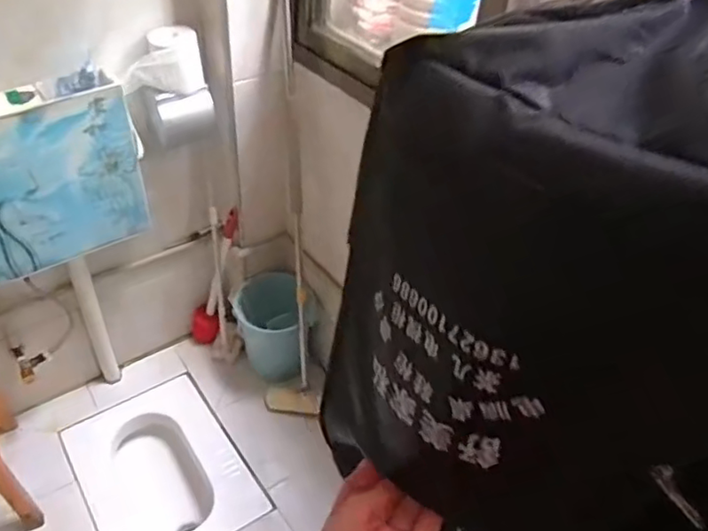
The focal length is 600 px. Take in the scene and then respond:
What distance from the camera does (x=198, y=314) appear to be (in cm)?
179.2

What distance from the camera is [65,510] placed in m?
1.386

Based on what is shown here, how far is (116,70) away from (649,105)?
3.682ft

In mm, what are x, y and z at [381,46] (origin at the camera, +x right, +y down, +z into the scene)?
(45, -436, 1231)

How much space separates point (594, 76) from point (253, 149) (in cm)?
114.0

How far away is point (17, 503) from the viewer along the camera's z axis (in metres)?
1.247

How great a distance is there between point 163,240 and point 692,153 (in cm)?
149.8

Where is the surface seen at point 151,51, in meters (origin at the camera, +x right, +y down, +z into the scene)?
(-0.421, -0.439, 1.198)

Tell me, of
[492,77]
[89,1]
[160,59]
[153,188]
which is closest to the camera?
[492,77]

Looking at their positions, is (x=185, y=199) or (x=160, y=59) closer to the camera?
(x=160, y=59)

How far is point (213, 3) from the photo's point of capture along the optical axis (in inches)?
47.37

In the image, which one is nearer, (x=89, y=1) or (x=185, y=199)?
(x=89, y=1)

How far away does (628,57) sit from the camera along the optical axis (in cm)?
34.6

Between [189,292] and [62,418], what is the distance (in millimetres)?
500

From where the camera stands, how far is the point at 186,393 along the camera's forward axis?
5.470 feet

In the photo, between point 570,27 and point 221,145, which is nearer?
point 570,27

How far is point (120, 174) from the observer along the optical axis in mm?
1269

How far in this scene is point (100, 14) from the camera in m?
1.111

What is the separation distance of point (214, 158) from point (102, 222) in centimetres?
31.4

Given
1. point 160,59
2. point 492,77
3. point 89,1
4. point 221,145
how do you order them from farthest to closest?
point 221,145, point 160,59, point 89,1, point 492,77

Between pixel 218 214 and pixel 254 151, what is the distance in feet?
0.726

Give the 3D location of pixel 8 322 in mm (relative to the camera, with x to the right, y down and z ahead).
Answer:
(-832, 136, 1336)

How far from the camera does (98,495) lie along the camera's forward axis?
4.771ft
